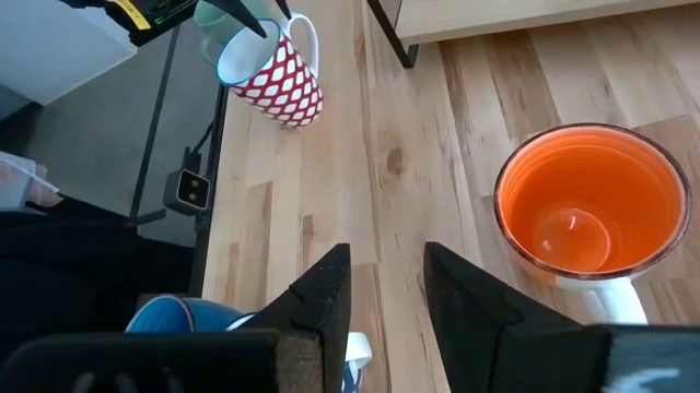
how far forward must the claw go to be level with the cup at [592, 201]
Use meters.
=> 0.130
In order to align with the cup at [592, 201], should the arm translate left or right?
=> right
